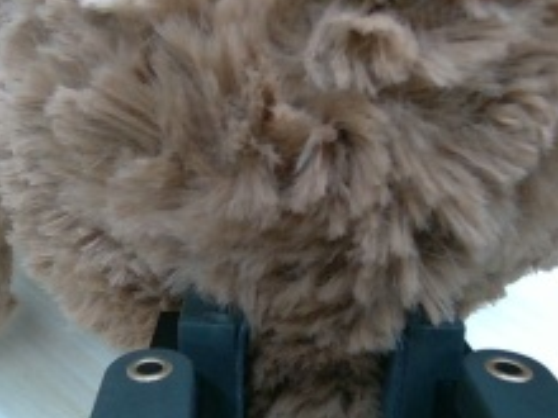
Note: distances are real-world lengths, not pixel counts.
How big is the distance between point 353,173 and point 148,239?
30 mm

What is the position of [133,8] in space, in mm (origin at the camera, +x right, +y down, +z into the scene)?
(-17, -23, 65)

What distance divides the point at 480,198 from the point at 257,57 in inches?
1.26

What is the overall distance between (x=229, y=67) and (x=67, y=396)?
0.17m

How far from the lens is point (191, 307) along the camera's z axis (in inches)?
3.08

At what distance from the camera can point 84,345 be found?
0.21 meters

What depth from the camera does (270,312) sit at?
76 mm

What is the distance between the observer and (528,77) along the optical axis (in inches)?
2.62

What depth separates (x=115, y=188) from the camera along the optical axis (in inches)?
2.91

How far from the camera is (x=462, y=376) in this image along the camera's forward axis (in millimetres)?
72

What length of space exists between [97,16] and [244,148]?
0.080 feet

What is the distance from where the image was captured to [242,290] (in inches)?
2.99

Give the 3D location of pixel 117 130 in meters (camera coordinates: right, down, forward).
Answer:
(-0.021, -0.010, 0.072)

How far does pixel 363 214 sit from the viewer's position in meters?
0.07

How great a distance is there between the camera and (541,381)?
0.07 meters

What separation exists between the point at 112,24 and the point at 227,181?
0.078 feet

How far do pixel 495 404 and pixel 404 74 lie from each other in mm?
40

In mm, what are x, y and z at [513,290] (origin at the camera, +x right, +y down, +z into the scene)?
(105, 37, 251)
